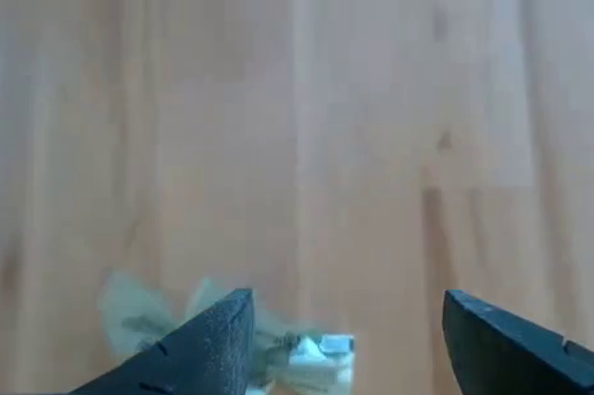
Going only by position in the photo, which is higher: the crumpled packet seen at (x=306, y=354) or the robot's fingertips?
the robot's fingertips
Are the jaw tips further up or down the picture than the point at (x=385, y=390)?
up
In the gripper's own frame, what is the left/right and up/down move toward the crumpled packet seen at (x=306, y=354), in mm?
left: 12 millimeters and down: 23 millimeters
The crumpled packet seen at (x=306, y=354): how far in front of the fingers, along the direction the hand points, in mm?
11 millimeters
